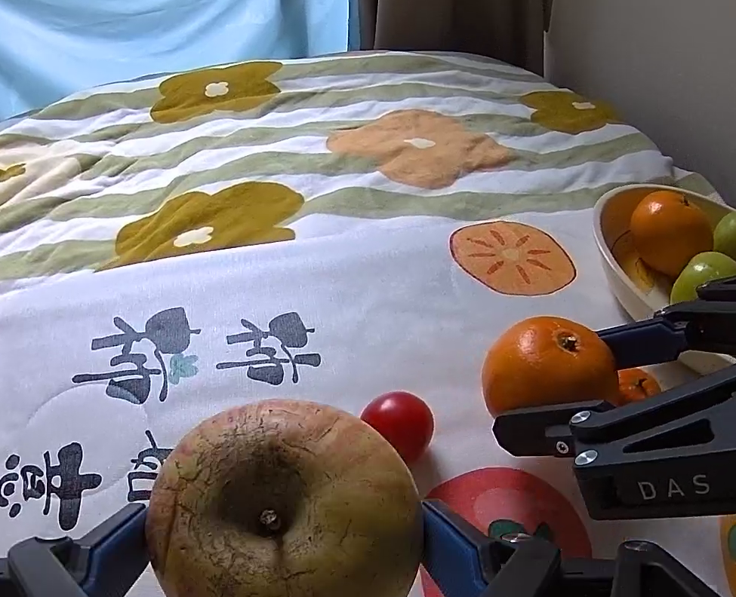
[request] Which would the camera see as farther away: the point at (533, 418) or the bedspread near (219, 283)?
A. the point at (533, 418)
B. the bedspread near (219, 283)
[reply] B. the bedspread near (219, 283)
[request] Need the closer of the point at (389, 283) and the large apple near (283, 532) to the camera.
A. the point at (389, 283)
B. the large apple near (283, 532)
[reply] B. the large apple near (283, 532)
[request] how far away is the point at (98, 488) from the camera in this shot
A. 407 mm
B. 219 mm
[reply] B. 219 mm
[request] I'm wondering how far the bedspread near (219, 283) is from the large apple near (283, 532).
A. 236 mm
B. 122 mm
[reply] A. 236 mm
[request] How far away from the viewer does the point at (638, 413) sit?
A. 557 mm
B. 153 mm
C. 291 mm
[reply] B. 153 mm
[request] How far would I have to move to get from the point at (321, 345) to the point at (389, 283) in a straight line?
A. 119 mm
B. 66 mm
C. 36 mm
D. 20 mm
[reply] B. 66 mm
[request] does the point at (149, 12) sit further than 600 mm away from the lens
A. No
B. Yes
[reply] B. Yes
